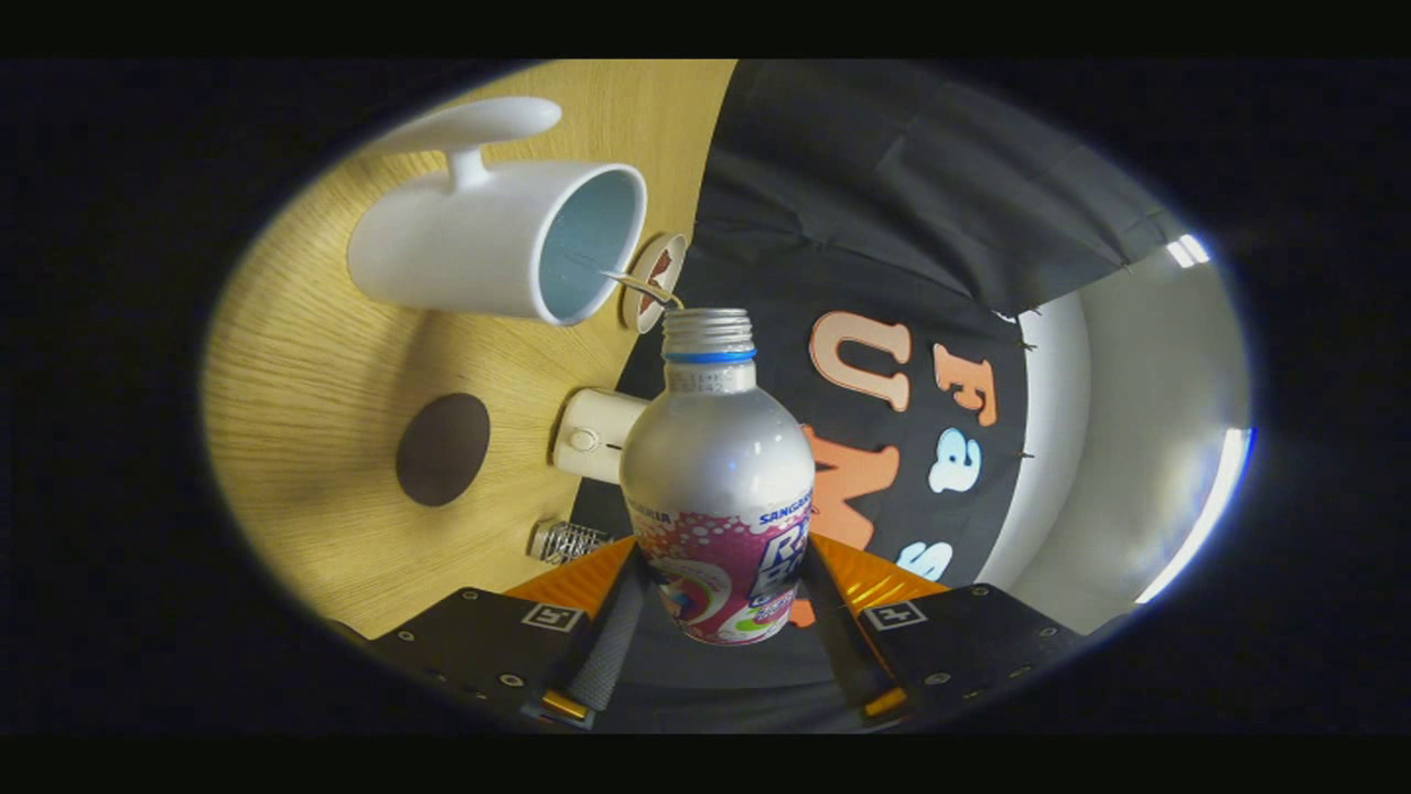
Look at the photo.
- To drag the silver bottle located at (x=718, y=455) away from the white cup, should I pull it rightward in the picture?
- Yes.
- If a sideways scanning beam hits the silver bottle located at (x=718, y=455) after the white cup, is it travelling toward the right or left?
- Right.
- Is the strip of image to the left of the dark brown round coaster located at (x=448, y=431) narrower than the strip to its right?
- Yes.
